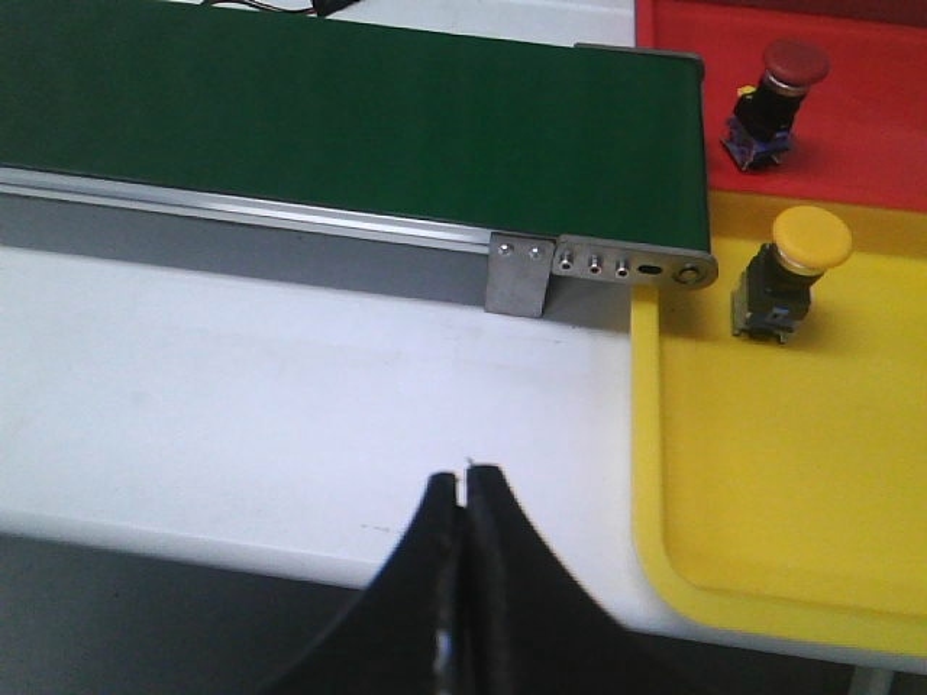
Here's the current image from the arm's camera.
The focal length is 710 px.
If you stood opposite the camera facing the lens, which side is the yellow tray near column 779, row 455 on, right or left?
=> Left
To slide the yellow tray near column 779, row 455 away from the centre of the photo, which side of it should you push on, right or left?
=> Left
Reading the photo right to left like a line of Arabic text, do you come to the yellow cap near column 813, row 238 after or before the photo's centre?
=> Before
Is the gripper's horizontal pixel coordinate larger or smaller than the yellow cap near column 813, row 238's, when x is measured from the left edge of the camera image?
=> Smaller
